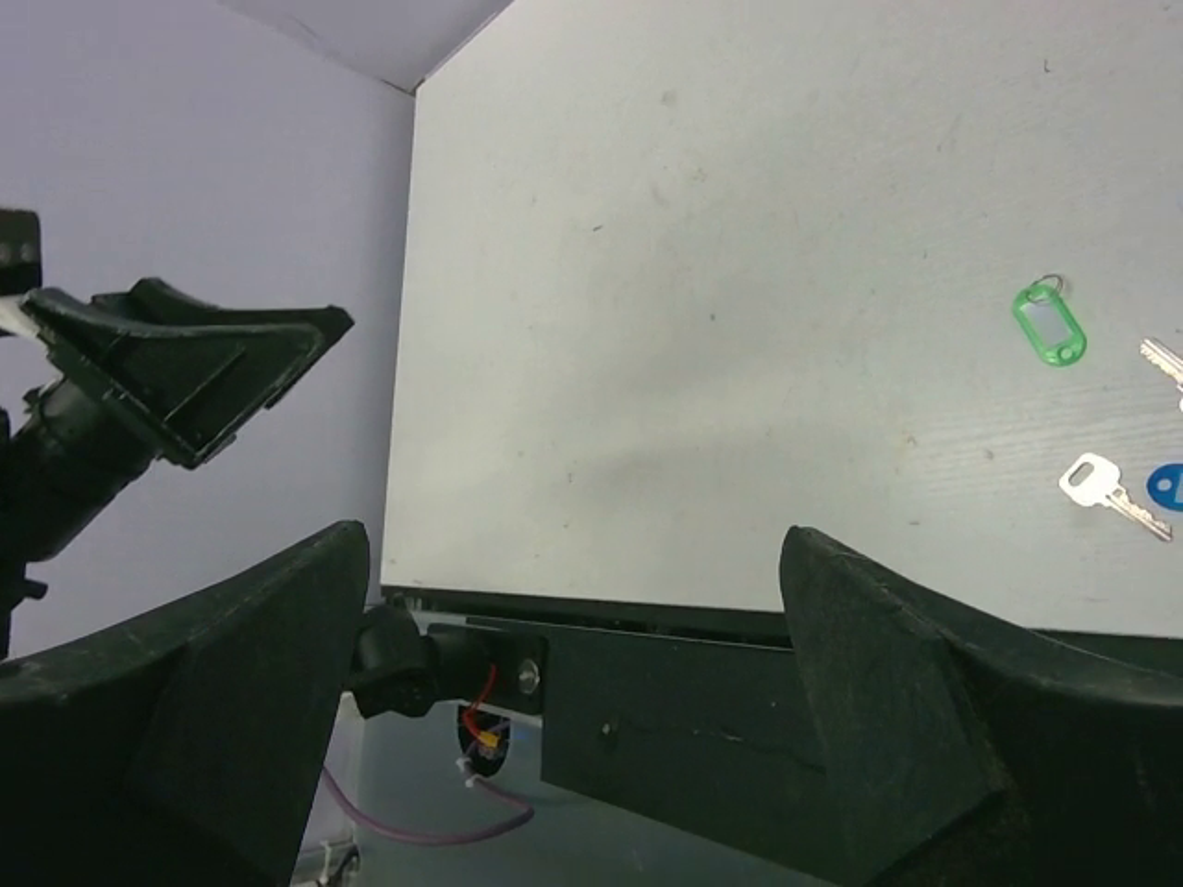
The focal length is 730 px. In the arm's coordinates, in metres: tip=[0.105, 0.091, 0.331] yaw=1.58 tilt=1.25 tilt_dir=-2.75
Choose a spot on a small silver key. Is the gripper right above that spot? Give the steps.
Small silver key: pixel (1091, 481)
Spot straight below the gripper: (1074, 567)
Offset right in the image ≈ 0.013 m
Offset up in the image ≈ 0.043 m
Image right, in the arm's axes = (cos(yaw), sin(yaw)) = (cos(1.58), sin(1.58)) = (-0.009, 1.000)
Image up, in the arm's axes = (-sin(yaw), cos(yaw)) = (-1.000, -0.009)
Move = offset right × image right + offset up × image up = 0.013 × (-0.009, 1.000) + 0.043 × (-1.000, -0.009) = (-0.043, 0.013) m
Goal = tip + move = (0.105, 0.091) + (-0.043, 0.013) = (0.062, 0.104) m
Length of the move = √((-0.043)² + 0.013²) = 0.045 m
Lined up (within 0.02 m)? 0.045 ≥ 0.02, so no
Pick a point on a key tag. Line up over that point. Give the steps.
Key tag: pixel (1041, 313)
Spot straight below the gripper: (1074, 567)
Offset right in the image ≈ 0.001 m
Offset up in the image ≈ 0.136 m
Image right, in the arm's axes = (cos(yaw), sin(yaw)) = (cos(1.58), sin(1.58)) = (-0.009, 1.000)
Image up, in the arm's axes = (-sin(yaw), cos(yaw)) = (-1.000, -0.009)
Move = offset right × image right + offset up × image up = 0.001 × (-0.009, 1.000) + 0.136 × (-1.000, -0.009) = (-0.136, 0.000) m
Goal = tip + move = (0.105, 0.091) + (-0.136, 0.000) = (-0.031, 0.091) m
Length of the move = √((-0.136)² + 0.000²) = 0.136 m
Lined up already (within 0.02 m)? 0.136 ≥ 0.02, so no
